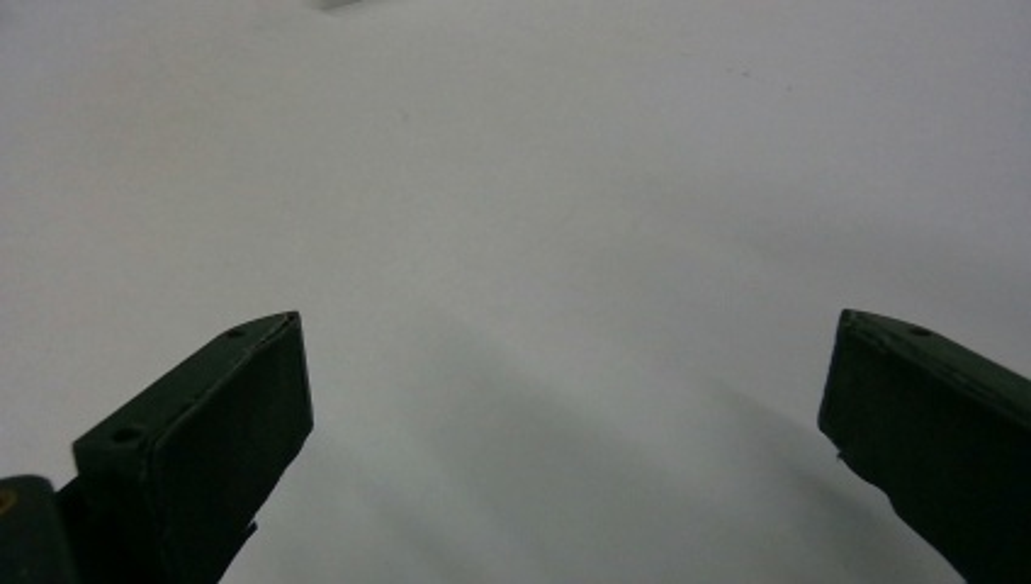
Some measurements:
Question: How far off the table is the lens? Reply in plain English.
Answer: It's 12.1 cm up.

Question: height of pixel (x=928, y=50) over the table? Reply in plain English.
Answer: Its height is 0.0 cm.

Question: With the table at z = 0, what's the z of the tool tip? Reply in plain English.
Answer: The drop is 2.3 cm.

